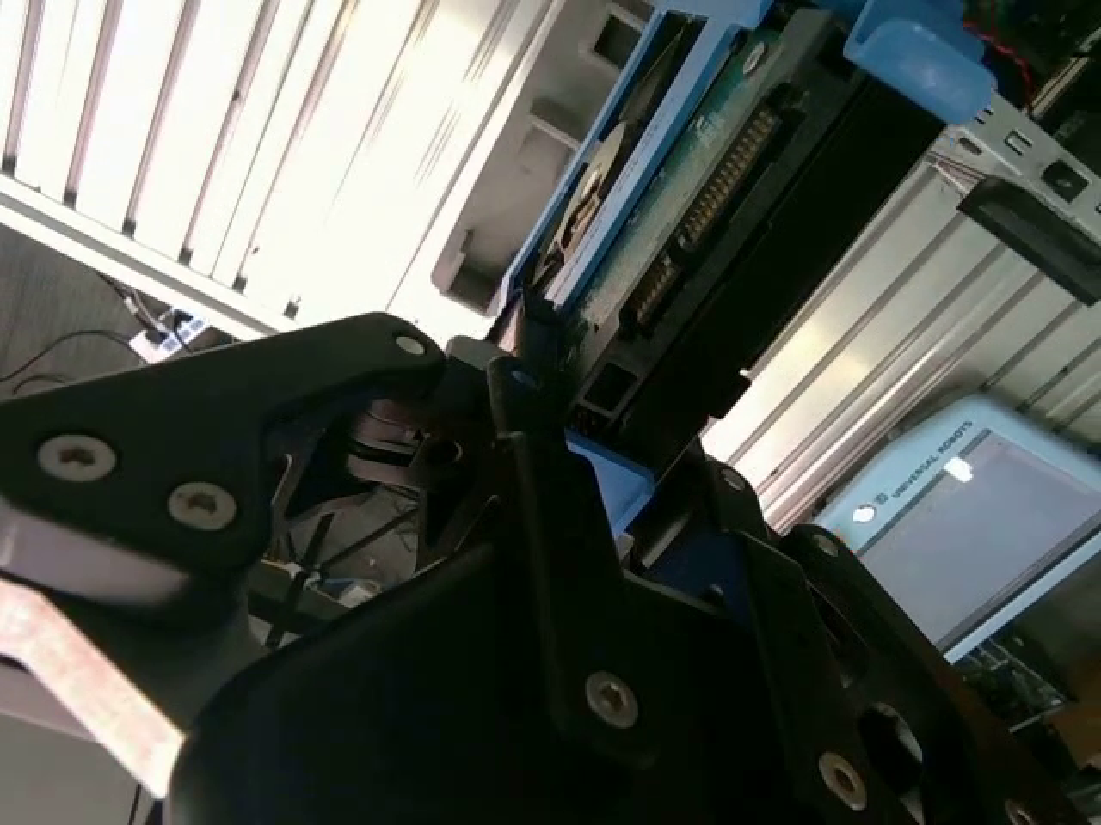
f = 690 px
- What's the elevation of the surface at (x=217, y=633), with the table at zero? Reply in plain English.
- The surface at (x=217, y=633) is 417mm above the table.
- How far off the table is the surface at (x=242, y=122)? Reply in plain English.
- The surface at (x=242, y=122) is 0mm above the table.
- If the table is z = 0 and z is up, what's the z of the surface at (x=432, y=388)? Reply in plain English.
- The surface at (x=432, y=388) is 366mm above the table.
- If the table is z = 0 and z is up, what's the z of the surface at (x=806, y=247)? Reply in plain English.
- Measured up from the table, the surface at (x=806, y=247) is at 357mm.
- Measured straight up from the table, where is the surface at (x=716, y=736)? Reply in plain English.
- The surface at (x=716, y=736) is 417mm above the table.
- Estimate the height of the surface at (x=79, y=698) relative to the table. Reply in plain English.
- Measured up from the table, the surface at (x=79, y=698) is at 423mm.
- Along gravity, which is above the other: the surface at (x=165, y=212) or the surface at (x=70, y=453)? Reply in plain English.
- Of the surface at (x=165, y=212) and the surface at (x=70, y=453), the surface at (x=70, y=453) is higher.
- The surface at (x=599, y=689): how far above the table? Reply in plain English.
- The surface at (x=599, y=689) is 420mm above the table.
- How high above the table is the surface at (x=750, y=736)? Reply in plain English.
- Measured up from the table, the surface at (x=750, y=736) is at 417mm.
